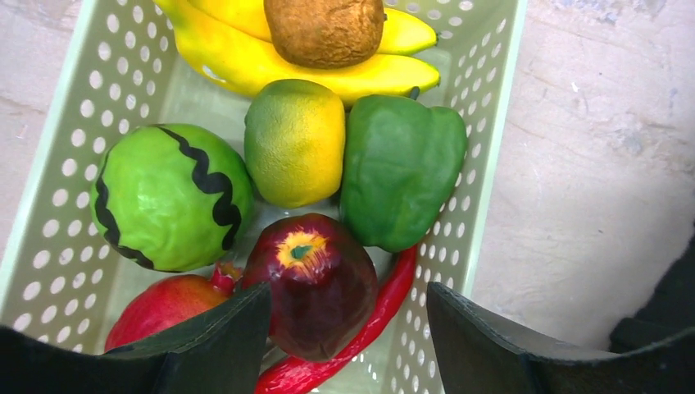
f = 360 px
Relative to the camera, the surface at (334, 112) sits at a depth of 0.19 metres.
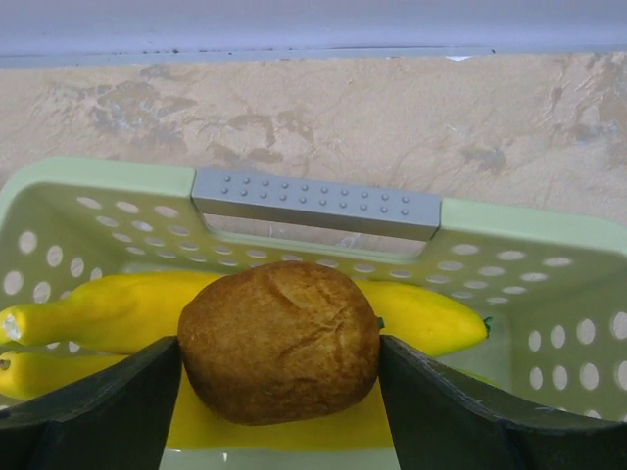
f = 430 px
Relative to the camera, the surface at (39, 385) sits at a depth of 0.11 metres.
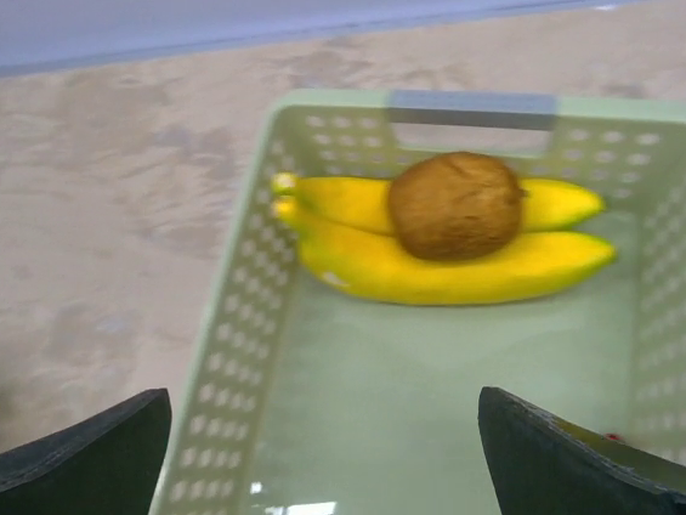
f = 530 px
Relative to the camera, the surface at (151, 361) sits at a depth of 0.34 metres.
